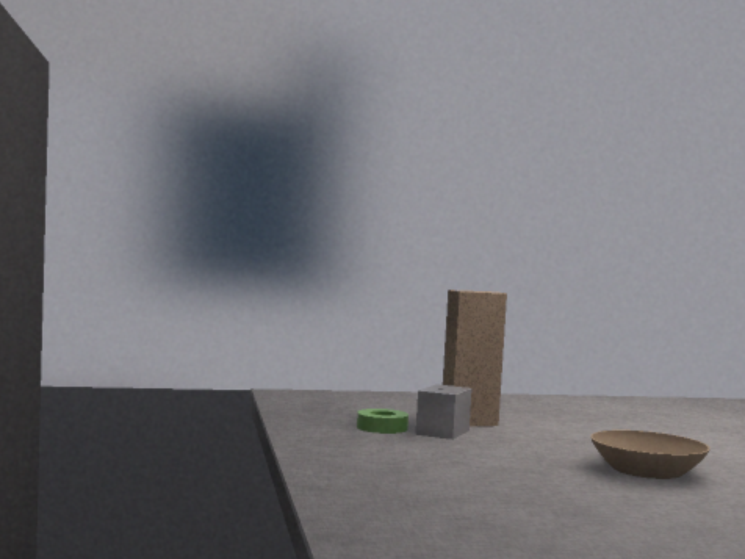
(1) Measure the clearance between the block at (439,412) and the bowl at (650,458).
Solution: 17 centimetres.
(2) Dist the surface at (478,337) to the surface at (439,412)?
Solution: 13 centimetres.
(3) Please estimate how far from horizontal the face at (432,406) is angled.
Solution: 90 deg.
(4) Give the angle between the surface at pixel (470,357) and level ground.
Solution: 90 deg.
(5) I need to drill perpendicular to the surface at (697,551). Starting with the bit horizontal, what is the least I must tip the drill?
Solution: 90 deg.
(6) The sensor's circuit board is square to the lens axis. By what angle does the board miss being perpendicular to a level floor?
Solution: 1 deg.
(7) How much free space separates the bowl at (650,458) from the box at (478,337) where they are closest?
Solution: 19 centimetres.
